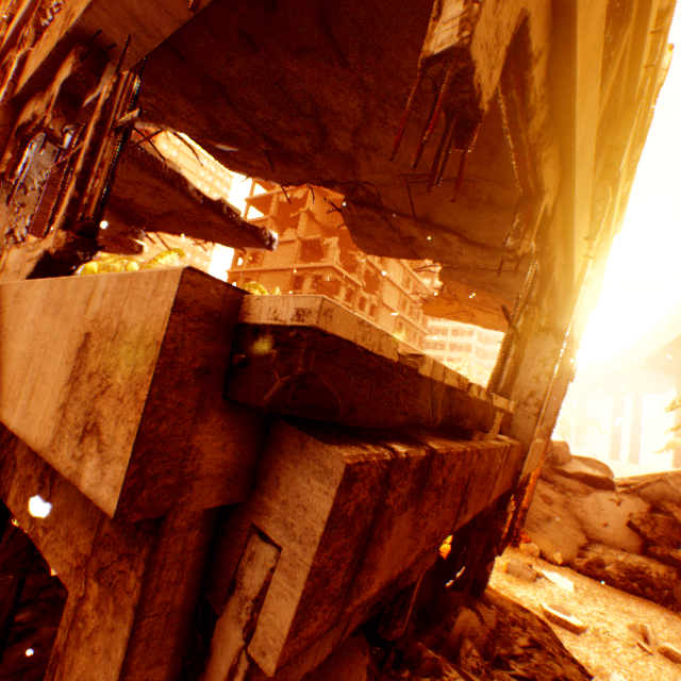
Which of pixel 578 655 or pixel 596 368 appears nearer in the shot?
pixel 578 655

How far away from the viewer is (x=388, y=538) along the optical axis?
149 cm

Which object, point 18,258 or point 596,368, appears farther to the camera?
point 596,368

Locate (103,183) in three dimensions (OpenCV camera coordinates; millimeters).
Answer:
(-1505, -997, 2164)

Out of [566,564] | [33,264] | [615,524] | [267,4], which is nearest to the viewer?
[33,264]

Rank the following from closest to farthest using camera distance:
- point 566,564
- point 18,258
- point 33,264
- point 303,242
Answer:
1. point 33,264
2. point 18,258
3. point 566,564
4. point 303,242

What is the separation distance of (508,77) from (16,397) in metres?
2.74

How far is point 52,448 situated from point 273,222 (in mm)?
40151

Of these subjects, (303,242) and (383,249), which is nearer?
(383,249)

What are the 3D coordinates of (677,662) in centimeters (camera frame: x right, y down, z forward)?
(510, 488, 516)

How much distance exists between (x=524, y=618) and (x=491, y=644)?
1.32 m

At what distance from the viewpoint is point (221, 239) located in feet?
25.3

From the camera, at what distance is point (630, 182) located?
923 cm

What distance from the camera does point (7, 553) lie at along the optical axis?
141 inches

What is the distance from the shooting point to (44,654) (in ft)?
8.11

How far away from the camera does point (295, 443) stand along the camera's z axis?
1166 millimetres

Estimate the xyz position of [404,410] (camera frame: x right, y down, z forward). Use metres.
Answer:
(0.27, 0.30, 1.44)

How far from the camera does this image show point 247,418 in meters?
1.16

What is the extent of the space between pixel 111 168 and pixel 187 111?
239cm

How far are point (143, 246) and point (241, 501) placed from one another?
36.3 feet

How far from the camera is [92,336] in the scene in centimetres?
117

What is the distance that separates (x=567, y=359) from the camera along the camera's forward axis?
358 inches

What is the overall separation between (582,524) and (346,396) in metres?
11.6
